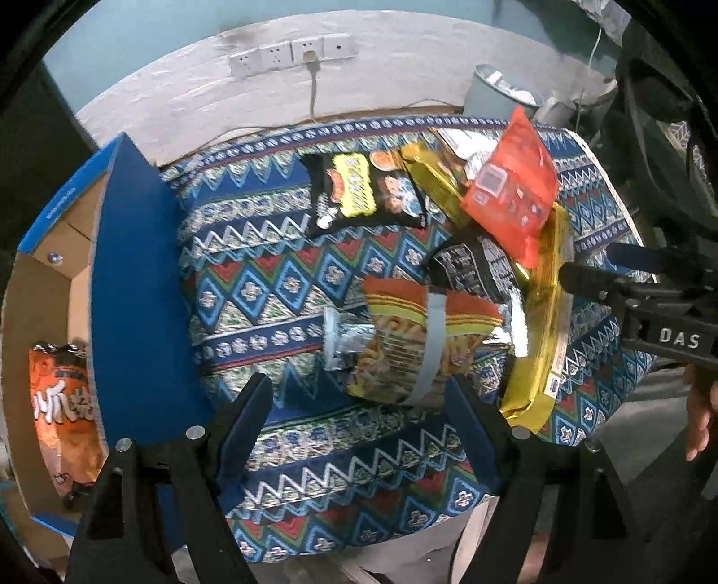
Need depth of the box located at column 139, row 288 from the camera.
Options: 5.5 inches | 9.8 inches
5.5 inches
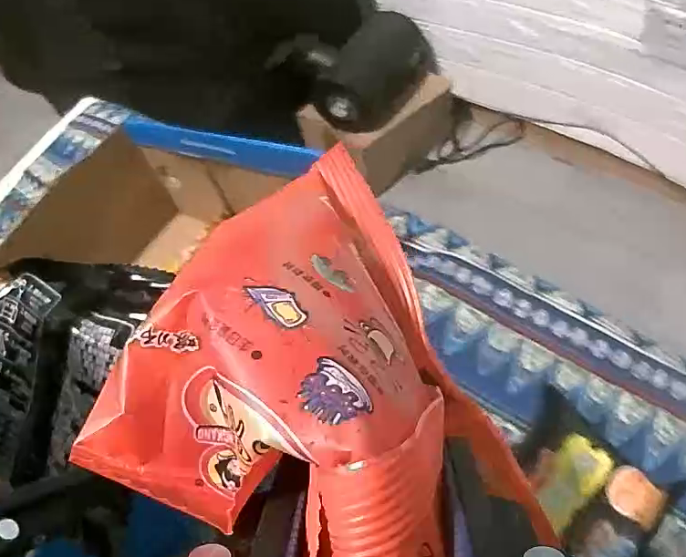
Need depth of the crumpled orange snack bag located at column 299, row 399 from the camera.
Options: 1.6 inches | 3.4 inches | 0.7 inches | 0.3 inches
3.4 inches
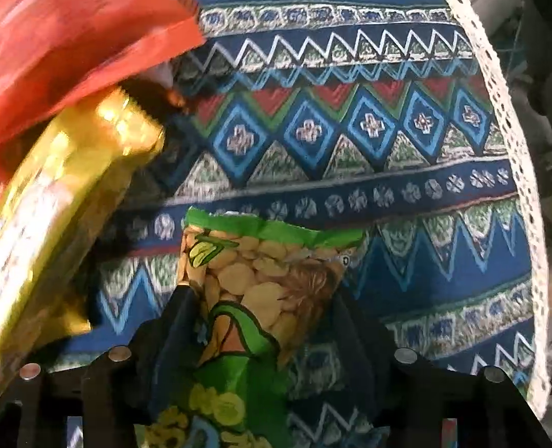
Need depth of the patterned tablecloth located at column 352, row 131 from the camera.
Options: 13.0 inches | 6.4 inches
6.4 inches
